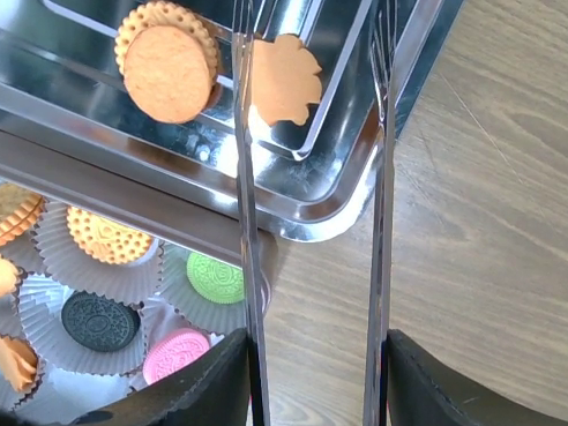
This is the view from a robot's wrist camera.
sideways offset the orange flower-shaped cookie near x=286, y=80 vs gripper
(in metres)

left by 0.014 m

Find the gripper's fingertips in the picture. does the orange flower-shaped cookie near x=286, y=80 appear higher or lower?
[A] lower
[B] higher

[B] higher

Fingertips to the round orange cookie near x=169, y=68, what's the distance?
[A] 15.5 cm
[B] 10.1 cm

[A] 15.5 cm

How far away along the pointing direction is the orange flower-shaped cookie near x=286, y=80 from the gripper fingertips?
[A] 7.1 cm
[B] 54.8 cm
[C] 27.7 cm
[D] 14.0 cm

[D] 14.0 cm

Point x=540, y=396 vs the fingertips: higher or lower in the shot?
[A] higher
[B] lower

[B] lower

